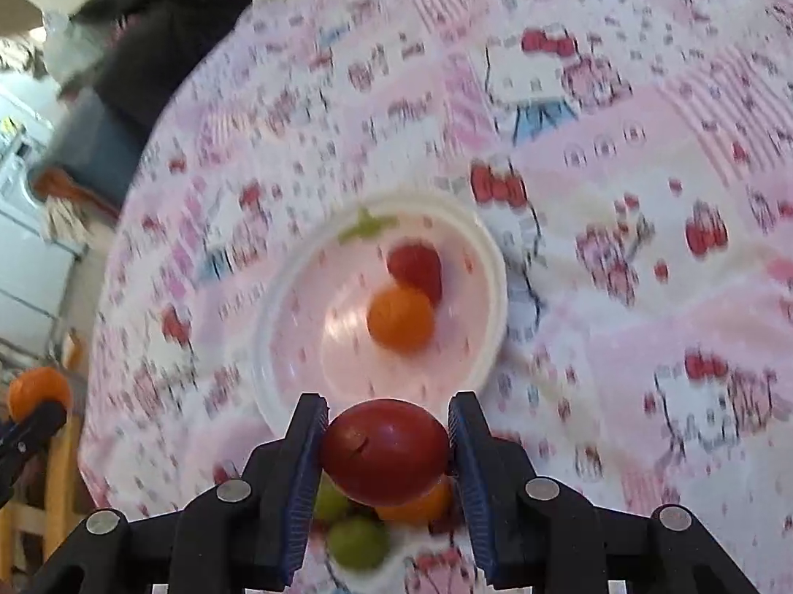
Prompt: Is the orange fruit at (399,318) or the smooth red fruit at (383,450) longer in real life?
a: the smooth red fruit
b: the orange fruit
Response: b

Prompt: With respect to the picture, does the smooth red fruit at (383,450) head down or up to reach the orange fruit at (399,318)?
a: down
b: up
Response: b

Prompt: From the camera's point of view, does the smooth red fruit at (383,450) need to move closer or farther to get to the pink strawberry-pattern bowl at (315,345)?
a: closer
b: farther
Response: b

